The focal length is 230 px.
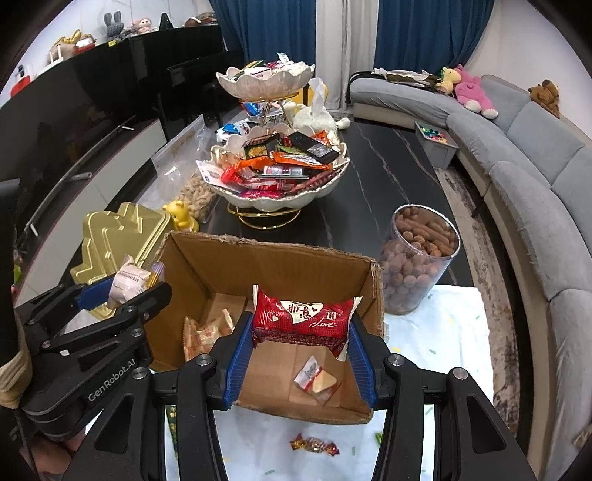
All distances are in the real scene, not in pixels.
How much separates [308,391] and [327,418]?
13.5 cm

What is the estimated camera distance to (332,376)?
264 millimetres

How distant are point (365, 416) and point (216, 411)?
0.219m

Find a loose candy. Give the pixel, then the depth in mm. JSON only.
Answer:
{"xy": [314, 444], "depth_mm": 208}

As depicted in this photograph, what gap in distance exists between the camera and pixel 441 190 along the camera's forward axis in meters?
0.519

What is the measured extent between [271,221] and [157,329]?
11.71 inches

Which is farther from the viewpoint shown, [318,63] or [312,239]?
[318,63]

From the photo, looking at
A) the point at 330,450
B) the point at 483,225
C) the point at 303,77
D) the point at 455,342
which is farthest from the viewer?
the point at 483,225

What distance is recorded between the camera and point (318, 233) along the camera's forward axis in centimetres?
43.0

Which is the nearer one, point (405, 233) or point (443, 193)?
point (405, 233)

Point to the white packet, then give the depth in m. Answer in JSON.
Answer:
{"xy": [128, 282], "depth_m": 0.131}

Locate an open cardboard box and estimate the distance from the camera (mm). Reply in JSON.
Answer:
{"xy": [281, 266], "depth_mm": 243}

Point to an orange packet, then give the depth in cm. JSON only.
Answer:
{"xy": [202, 335], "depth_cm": 26.9}

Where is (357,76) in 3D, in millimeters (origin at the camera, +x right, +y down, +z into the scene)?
(485, -1481, 1422)

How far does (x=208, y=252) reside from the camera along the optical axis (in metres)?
0.248

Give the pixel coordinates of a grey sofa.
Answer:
[536, 192]

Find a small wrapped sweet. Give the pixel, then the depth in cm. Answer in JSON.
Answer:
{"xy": [316, 379], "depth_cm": 26.1}

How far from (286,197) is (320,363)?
243 millimetres

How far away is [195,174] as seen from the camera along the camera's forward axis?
511 mm

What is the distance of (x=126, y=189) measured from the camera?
3.413 feet

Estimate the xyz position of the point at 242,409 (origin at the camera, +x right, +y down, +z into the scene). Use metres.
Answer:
(-0.076, 0.206, 0.249)

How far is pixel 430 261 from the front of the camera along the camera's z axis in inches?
8.96

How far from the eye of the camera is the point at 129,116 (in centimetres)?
106.2
